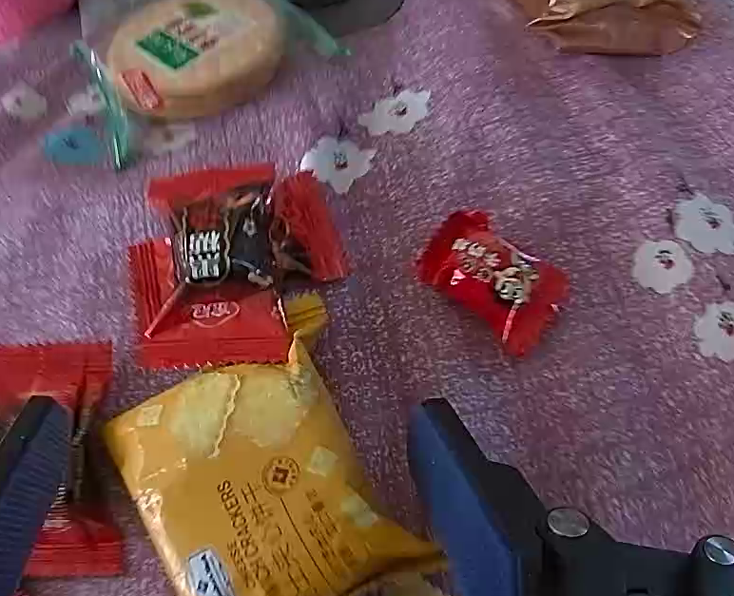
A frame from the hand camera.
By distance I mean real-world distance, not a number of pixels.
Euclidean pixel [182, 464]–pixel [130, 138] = 13.5 cm
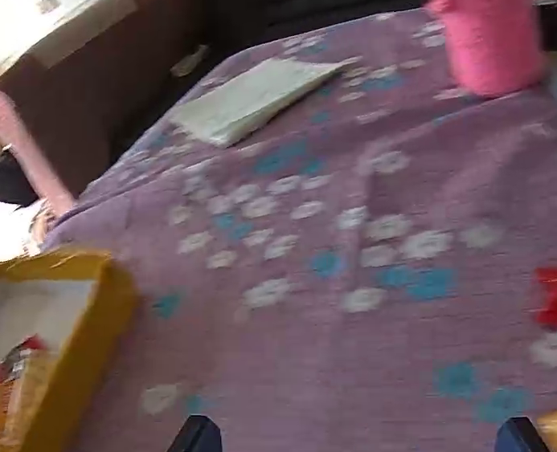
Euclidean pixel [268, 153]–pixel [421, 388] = 26.7 cm
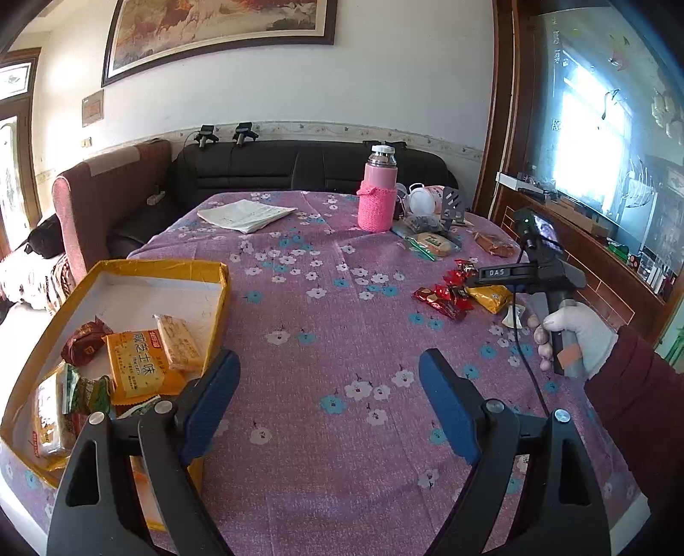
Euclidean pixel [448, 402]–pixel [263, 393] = 19.3 cm
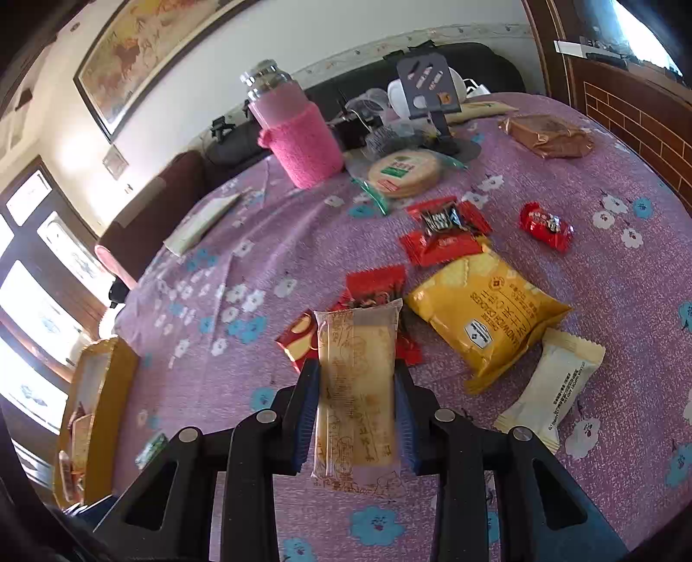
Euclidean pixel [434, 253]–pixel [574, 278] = 9.2 cm
